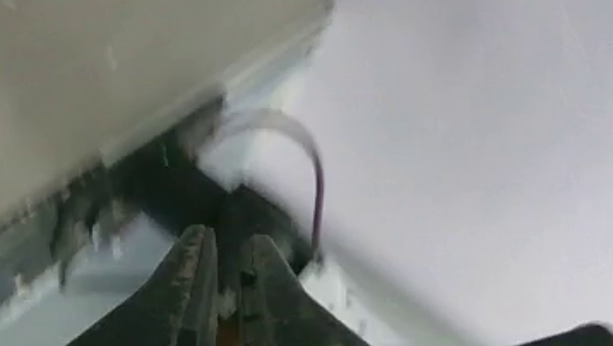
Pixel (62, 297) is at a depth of fifty-nine centimetres.
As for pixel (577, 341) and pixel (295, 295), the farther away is pixel (577, 341).
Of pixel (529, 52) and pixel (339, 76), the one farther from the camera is pixel (339, 76).
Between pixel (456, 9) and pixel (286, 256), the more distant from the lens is pixel (456, 9).
